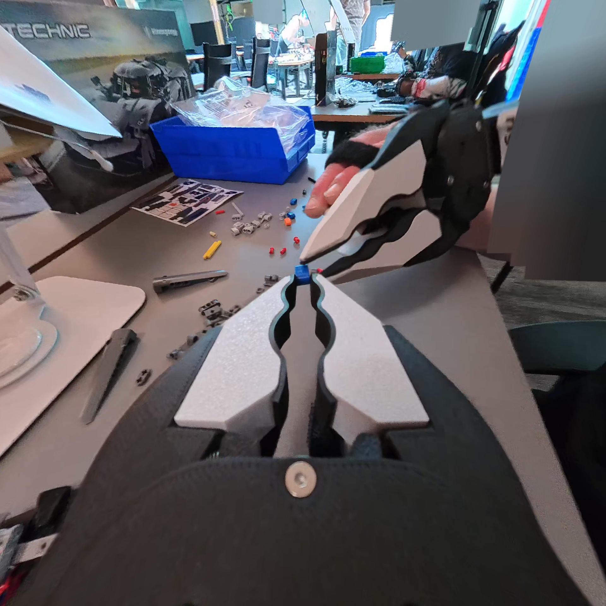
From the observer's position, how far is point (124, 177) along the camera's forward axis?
1.714 feet

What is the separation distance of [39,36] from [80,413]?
1.772 feet

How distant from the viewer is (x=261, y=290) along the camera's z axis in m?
0.299

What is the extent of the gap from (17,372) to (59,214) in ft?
1.281

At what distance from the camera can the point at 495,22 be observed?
1232 mm

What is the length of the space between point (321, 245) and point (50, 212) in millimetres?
612

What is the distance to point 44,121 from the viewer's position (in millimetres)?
208

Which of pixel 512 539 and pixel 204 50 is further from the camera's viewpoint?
pixel 204 50

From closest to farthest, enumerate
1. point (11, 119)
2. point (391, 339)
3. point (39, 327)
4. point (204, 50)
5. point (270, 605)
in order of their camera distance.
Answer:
point (270, 605)
point (391, 339)
point (11, 119)
point (39, 327)
point (204, 50)

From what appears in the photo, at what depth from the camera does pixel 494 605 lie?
1.42 inches

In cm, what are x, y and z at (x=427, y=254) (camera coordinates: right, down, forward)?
(8.6, -3.3, 17.6)

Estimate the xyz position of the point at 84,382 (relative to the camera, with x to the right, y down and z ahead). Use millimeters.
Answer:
(-196, 71, 228)

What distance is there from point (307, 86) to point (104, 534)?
6.295 metres

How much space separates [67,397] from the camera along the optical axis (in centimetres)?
21.9

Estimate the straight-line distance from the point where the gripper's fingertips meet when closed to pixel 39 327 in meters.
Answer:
0.302

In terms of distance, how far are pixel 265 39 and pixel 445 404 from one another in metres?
3.692

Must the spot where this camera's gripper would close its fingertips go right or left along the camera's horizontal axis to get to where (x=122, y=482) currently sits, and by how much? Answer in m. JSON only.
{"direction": "left", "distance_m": 0.037}

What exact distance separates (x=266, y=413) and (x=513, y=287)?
1.697 m

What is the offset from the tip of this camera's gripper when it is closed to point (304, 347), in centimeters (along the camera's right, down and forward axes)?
(0.1, 5.8, 9.3)

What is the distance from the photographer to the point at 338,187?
16.9cm

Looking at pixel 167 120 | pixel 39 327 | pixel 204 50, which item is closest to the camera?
pixel 39 327

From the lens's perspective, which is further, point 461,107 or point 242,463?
point 461,107

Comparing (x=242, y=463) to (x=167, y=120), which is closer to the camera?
(x=242, y=463)

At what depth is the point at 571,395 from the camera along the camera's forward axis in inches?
10.55

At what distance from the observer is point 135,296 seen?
11.83 inches

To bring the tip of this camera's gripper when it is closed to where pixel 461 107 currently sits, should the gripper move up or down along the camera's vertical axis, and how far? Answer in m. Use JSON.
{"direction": "up", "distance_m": 0.113}

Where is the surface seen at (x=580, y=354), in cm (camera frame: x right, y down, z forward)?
(40.4, 7.5, 37.1)
